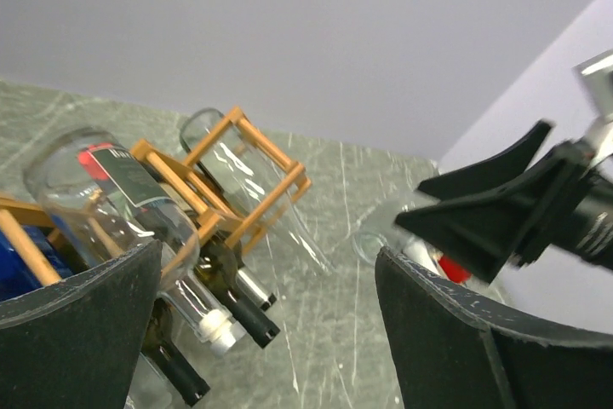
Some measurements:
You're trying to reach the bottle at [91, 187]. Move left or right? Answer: left
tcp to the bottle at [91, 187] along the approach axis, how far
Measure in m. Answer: 0.123
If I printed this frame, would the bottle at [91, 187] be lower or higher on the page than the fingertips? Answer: higher
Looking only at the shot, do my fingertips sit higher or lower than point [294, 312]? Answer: higher
